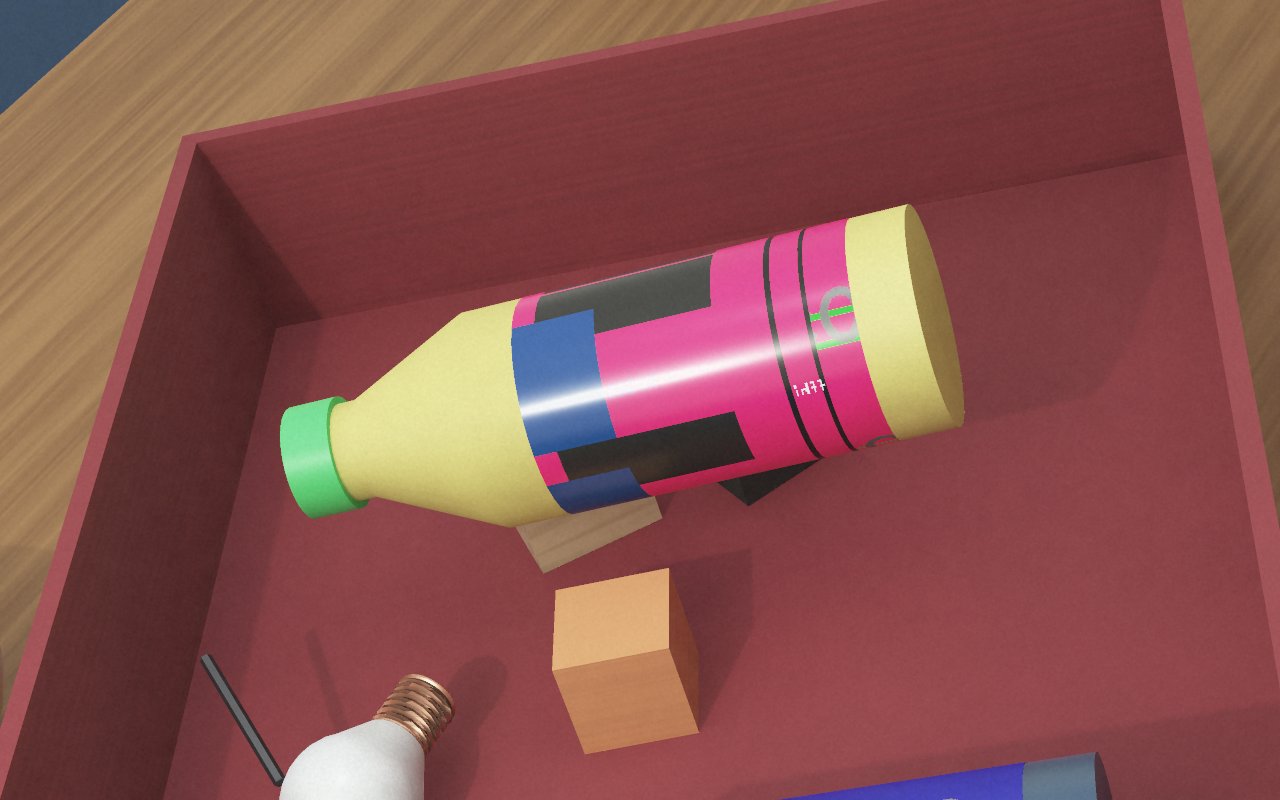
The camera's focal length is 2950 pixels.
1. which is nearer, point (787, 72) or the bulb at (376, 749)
the bulb at (376, 749)
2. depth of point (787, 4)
~101.1 cm
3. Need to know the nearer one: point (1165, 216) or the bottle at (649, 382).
the bottle at (649, 382)
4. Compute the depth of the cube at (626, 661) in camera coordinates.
~72.4 cm
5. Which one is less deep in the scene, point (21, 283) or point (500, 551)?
point (500, 551)
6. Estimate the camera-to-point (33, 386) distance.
~95.0 cm
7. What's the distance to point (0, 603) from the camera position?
~86.4 cm
